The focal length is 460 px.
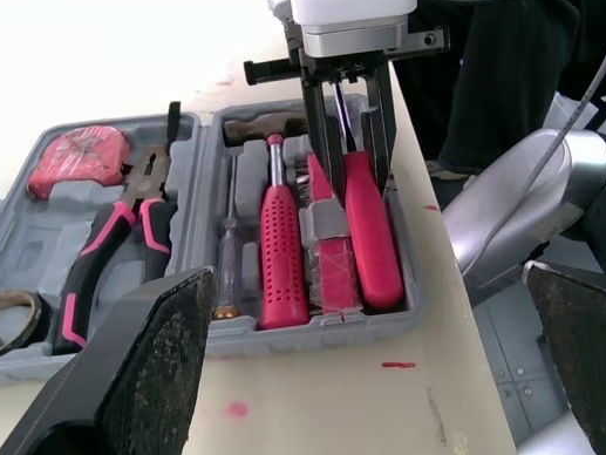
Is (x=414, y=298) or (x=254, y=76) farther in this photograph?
(x=254, y=76)

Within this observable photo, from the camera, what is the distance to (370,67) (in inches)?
8.92

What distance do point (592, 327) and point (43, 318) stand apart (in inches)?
9.74

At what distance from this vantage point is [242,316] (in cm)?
23.1

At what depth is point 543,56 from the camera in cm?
76.5

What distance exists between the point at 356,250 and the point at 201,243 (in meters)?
0.09

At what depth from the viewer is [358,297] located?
23.0 cm

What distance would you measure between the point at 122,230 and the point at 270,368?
0.406 feet

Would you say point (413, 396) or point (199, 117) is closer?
point (413, 396)

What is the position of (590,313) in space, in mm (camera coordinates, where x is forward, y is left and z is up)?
(76, -50, -15)

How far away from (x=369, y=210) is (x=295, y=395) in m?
0.10

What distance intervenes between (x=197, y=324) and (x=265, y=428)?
132 millimetres

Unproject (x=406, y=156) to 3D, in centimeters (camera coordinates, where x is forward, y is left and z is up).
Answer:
(31.9, -7.3, 5.0)

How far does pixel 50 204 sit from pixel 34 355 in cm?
11.5

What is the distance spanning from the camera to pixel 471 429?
0.20m

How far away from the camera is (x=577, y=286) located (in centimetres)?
8.0

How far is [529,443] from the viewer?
1.050 ft

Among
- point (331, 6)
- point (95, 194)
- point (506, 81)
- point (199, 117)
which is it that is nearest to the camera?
point (331, 6)

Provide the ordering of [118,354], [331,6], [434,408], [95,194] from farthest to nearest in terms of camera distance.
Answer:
[95,194], [434,408], [331,6], [118,354]

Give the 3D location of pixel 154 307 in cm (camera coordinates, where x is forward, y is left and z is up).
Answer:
(7.4, 2.3, -1.3)

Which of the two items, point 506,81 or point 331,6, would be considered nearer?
point 331,6

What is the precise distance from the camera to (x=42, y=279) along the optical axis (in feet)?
0.84

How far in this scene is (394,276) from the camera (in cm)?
22.9
